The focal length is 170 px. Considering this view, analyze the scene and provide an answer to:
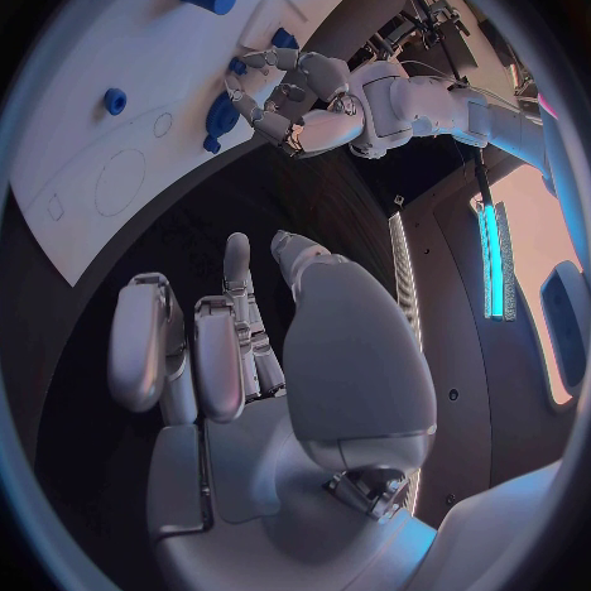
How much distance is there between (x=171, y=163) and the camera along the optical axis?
158 millimetres

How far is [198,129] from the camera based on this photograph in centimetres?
16.0

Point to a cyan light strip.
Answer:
(491, 258)

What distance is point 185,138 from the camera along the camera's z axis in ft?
0.49

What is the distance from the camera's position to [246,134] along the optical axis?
0.29m

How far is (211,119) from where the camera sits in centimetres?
15.8

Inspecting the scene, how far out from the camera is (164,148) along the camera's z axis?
0.428ft

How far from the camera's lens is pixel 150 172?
5.30 inches
